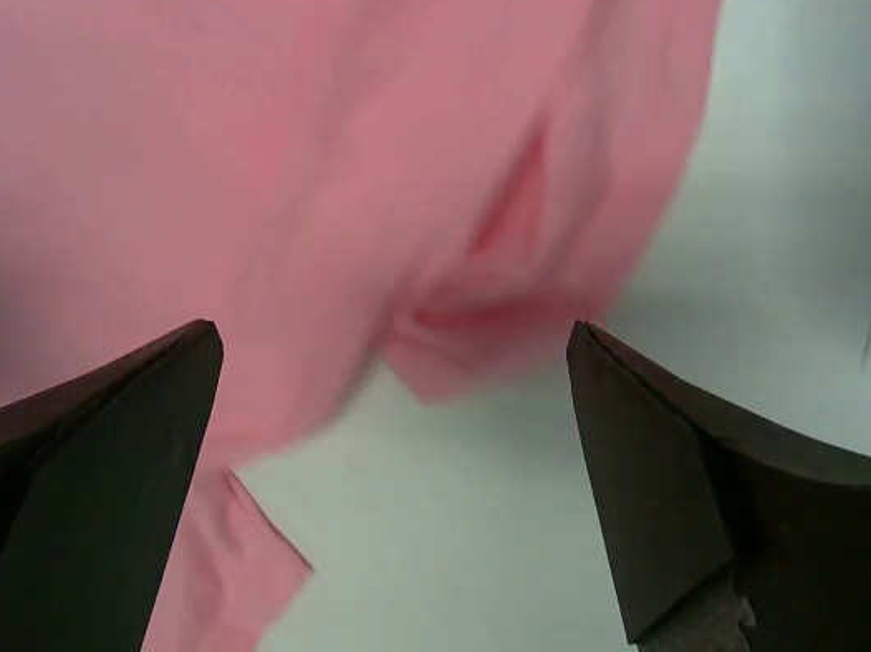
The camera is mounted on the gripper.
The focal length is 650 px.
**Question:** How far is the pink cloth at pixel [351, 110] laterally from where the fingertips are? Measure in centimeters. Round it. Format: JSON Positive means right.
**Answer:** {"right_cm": -2}

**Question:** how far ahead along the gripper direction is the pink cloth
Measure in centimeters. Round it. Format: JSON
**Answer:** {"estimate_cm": 14}

